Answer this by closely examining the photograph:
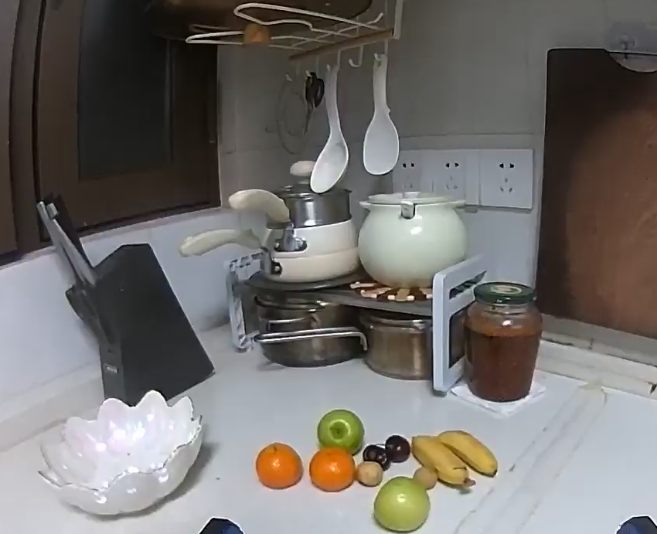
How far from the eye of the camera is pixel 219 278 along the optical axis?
851mm

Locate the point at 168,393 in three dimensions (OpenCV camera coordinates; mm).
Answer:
(-247, 176, 674)

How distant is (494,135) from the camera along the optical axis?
0.668m

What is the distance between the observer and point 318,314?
0.721 meters

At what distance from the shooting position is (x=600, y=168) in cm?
54.0

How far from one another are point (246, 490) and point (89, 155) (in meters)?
0.596

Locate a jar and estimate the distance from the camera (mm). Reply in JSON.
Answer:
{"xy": [502, 341], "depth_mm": 544}

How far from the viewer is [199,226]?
81.9 centimetres

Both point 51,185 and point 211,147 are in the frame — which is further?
point 211,147

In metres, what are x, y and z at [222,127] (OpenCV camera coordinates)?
(-0.209, -0.273, 0.876)

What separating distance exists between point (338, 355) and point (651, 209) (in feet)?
1.665

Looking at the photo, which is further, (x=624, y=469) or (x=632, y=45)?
(x=632, y=45)

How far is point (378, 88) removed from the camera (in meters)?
0.670

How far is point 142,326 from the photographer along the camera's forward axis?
0.636 meters

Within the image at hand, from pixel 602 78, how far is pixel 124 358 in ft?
2.402

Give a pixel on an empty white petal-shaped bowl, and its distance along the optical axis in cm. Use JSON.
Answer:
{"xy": [125, 457], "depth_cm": 50.8}

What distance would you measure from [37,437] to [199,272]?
15.31 inches

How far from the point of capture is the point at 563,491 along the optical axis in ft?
1.245

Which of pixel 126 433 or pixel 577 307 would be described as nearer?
pixel 126 433
